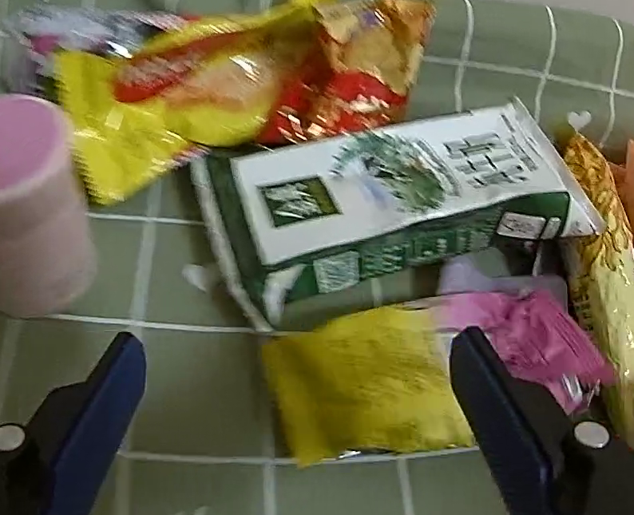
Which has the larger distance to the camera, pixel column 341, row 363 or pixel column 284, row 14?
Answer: Pixel column 284, row 14
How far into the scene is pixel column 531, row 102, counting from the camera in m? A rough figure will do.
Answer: Around 0.23 metres
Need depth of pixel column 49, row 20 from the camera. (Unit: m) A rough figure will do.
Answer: Around 0.18 metres
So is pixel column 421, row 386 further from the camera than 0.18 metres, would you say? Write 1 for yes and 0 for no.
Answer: 0
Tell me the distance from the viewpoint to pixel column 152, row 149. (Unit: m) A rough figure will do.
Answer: Around 0.19 metres
